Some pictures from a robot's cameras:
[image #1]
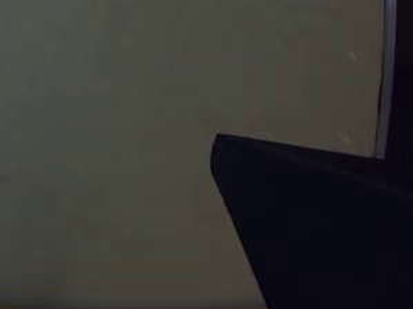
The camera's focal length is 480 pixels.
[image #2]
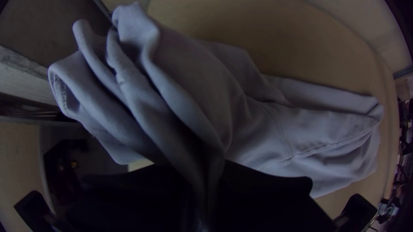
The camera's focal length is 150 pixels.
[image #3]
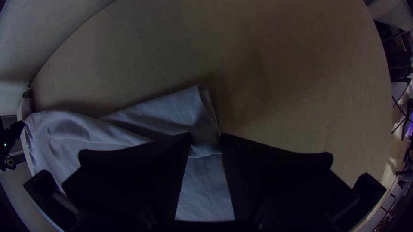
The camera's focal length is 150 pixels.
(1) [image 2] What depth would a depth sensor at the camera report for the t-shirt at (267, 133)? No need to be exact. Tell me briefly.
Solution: Approximately 0.16 m.
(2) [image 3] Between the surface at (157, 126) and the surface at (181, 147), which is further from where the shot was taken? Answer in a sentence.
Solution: I'd go with the surface at (157, 126).
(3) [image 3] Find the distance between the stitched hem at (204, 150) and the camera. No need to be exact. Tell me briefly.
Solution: Looks like 0.11 m.
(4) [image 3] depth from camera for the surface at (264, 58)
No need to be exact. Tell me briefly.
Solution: 0.12 m or so.
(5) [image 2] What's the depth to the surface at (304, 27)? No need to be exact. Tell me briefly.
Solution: Around 0.19 m.
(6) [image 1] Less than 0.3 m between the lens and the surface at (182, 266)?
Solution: no
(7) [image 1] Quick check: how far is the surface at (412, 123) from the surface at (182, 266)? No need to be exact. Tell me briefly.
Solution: Close to 0.36 m.
